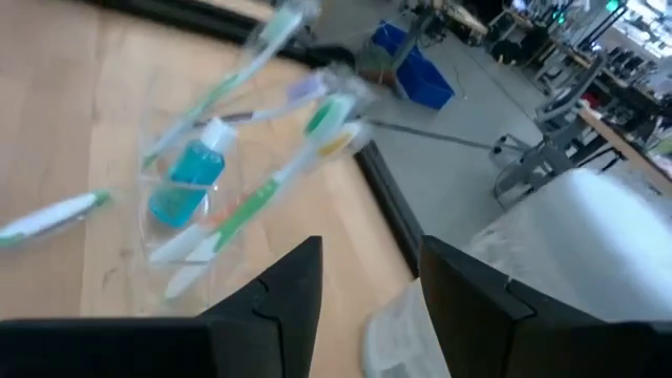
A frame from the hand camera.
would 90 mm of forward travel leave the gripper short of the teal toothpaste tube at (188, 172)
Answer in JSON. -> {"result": true}
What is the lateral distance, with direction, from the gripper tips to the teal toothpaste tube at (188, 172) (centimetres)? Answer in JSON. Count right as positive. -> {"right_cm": -12.5}
